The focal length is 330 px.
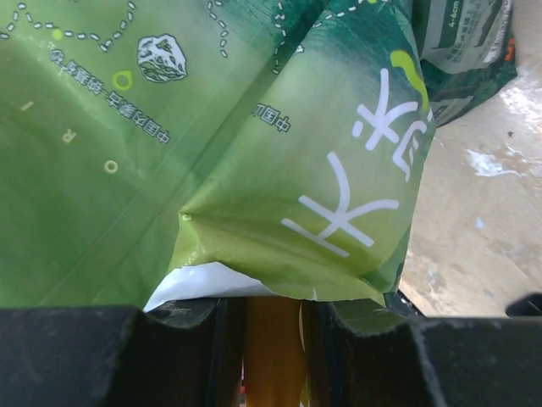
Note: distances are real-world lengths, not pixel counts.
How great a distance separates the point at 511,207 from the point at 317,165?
184 mm

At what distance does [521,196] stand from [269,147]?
193 mm

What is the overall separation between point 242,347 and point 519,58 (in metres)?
0.193

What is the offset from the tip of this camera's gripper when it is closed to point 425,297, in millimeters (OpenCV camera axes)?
(137, 63, 155)

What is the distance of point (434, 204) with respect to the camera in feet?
0.807

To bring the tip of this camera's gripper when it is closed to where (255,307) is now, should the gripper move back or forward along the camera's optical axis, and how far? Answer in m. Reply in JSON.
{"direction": "back", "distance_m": 0.044}

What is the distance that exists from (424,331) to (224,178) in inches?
2.70

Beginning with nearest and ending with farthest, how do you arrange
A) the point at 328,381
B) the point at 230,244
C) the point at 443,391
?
1. the point at 443,391
2. the point at 328,381
3. the point at 230,244

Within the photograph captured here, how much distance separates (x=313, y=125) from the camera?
0.306 ft

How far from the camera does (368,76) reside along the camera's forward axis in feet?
0.316

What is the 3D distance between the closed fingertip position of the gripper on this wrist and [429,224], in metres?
0.161

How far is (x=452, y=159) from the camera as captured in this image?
21.9 centimetres

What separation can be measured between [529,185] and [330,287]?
0.181m

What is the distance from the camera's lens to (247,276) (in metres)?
0.089

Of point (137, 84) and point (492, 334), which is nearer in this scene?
point (492, 334)

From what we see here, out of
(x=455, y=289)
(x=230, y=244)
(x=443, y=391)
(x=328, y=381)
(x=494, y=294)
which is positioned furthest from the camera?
(x=455, y=289)

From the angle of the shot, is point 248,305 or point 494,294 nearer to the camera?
point 248,305

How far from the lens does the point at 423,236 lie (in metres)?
0.268

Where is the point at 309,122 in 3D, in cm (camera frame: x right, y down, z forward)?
(0.9, -2.4, 9.3)

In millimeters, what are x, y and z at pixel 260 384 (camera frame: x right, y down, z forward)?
(-5, 52, 97)

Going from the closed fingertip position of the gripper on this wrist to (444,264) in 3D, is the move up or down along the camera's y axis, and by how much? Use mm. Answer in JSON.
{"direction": "down", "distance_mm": 28}

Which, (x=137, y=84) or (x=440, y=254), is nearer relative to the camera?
(x=137, y=84)

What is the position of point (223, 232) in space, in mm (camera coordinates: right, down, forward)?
(-15, 7, 93)

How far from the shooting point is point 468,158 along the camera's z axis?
21.3cm

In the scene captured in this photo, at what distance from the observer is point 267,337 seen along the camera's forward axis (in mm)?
102

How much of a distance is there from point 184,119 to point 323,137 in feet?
0.135

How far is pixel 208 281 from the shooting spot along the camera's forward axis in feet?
0.284
